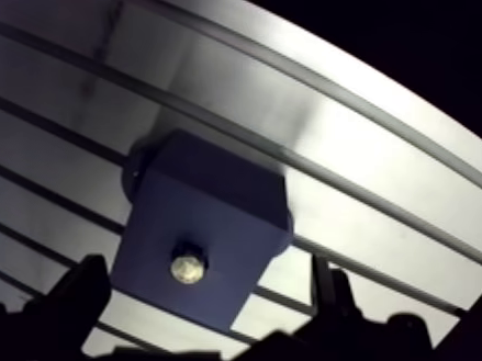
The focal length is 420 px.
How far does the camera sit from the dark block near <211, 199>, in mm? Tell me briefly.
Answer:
The estimated depth of the dark block near <211, 199> from the camera is 197 mm.
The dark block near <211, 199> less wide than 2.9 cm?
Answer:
No.
